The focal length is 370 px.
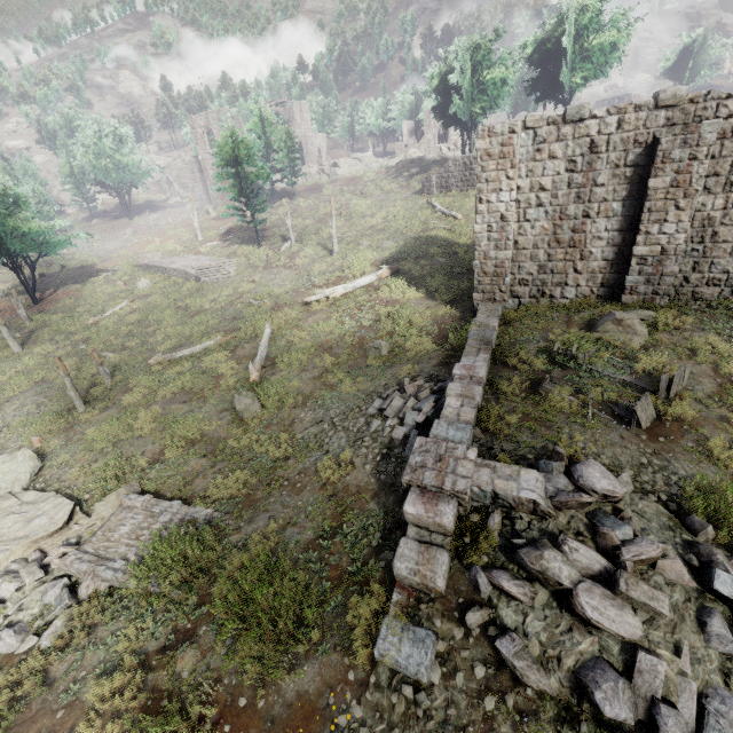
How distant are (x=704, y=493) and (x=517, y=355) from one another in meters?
5.60

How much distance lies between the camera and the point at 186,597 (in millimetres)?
6961

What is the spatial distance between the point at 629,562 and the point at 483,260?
36.1ft

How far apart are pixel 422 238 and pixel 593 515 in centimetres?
2025

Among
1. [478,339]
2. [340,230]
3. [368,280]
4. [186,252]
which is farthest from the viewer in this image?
[186,252]

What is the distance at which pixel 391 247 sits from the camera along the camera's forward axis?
22422mm

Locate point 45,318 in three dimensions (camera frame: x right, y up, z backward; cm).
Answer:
(-2438, 361, -2781)

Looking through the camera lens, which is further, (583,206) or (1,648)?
(583,206)

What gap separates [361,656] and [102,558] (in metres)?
6.34

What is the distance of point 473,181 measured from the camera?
31703mm

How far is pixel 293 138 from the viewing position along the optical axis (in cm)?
4231

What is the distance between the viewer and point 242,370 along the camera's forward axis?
14.9m

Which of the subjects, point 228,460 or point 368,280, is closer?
point 228,460

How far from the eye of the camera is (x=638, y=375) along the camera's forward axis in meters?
9.69

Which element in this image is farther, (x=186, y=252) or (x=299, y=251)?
(x=186, y=252)

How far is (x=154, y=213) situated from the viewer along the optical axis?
5600 cm

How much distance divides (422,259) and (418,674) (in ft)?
62.8

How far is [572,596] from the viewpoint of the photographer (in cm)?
534

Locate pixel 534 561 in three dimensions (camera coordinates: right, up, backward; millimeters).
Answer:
(2590, -3014, -5656)

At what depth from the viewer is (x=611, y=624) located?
16.6ft

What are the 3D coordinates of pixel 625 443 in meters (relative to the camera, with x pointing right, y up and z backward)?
(5.67, -1.69, -8.01)

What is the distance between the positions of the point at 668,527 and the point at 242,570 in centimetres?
792

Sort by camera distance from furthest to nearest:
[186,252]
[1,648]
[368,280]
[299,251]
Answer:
[186,252] → [299,251] → [368,280] → [1,648]
